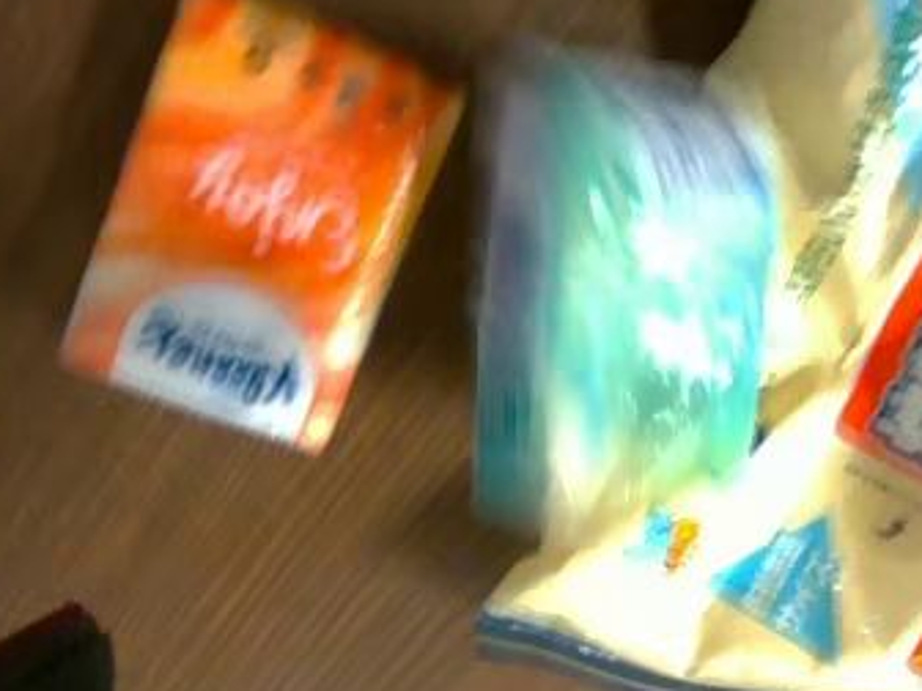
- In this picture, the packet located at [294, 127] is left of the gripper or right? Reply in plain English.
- Left, judging by the image.
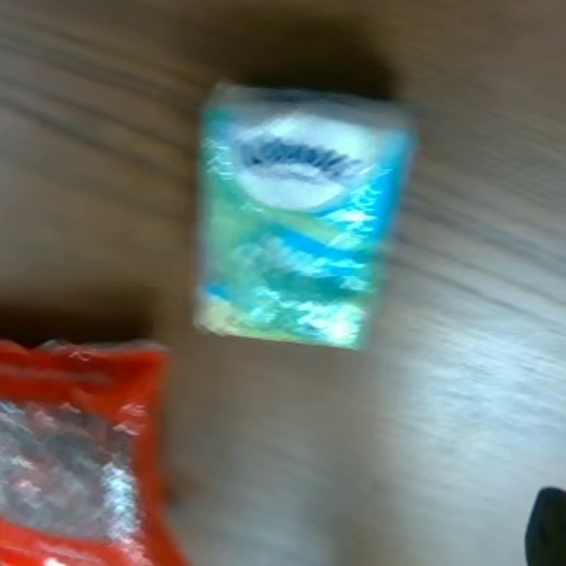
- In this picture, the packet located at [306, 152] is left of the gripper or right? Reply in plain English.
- Right, judging by the image.
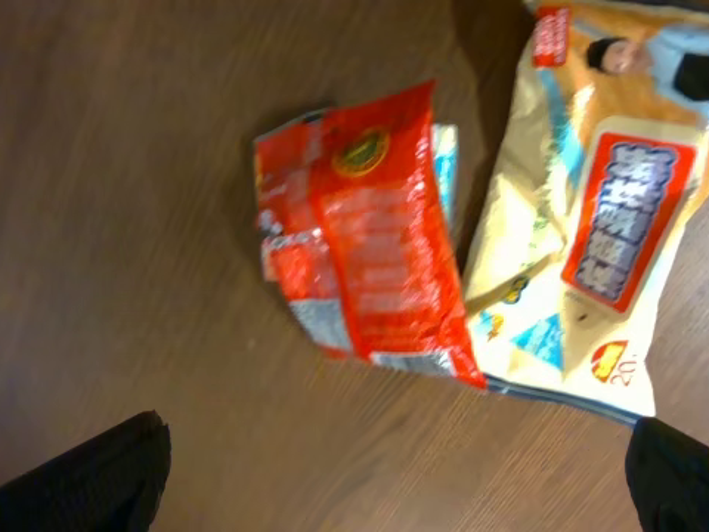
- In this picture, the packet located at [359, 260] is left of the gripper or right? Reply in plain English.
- Left, judging by the image.
